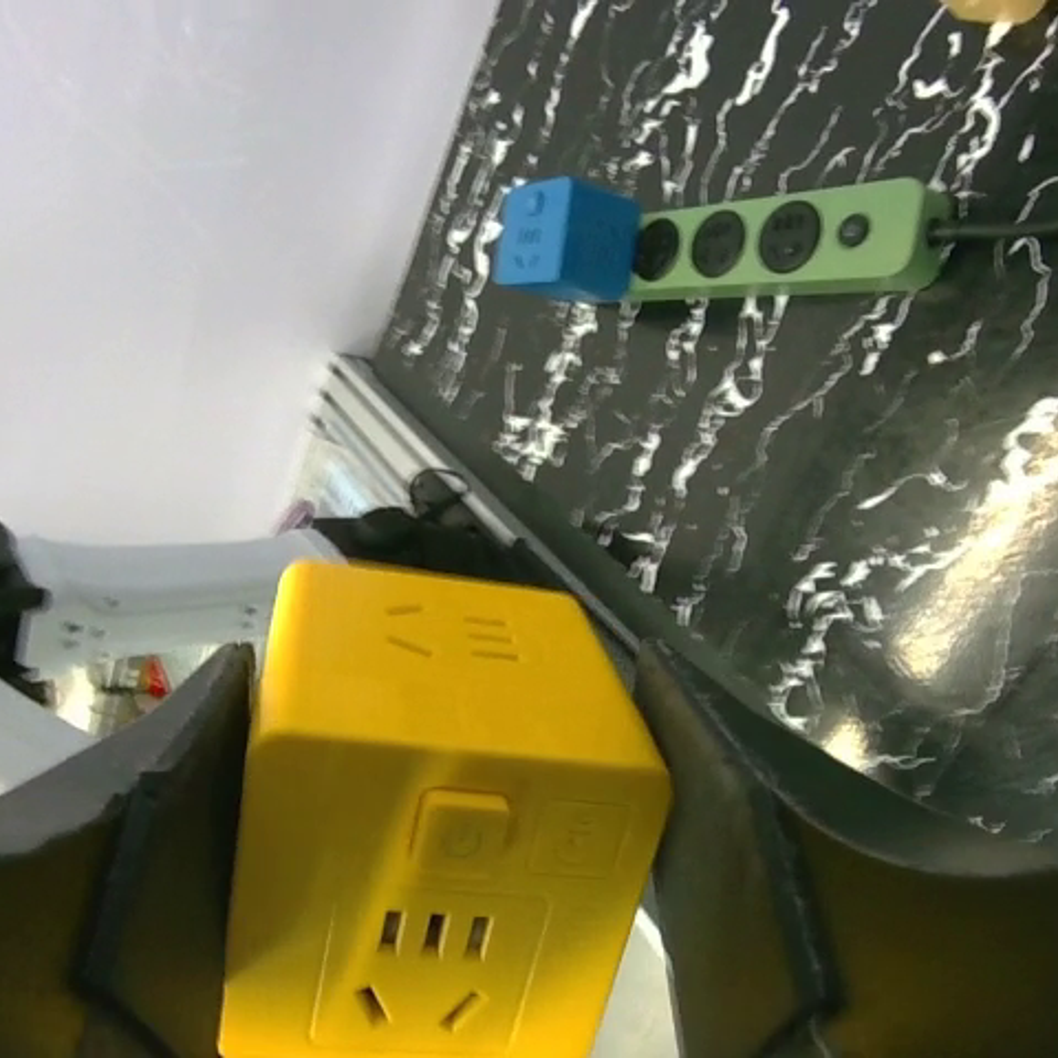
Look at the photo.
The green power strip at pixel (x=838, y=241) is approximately 5.0 centimetres in width.
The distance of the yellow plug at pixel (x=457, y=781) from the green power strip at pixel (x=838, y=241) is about 40.2 centimetres.
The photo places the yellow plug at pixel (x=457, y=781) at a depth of 11.0 centimetres.
